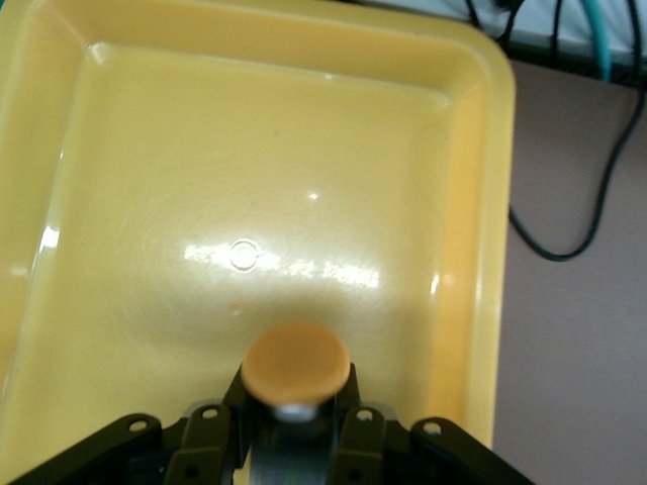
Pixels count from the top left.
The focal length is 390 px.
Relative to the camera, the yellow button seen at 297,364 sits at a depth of 14 cm.
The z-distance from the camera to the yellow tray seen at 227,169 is 22 cm.
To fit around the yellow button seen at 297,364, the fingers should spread 4 cm.
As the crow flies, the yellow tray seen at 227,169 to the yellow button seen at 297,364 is 13 cm.
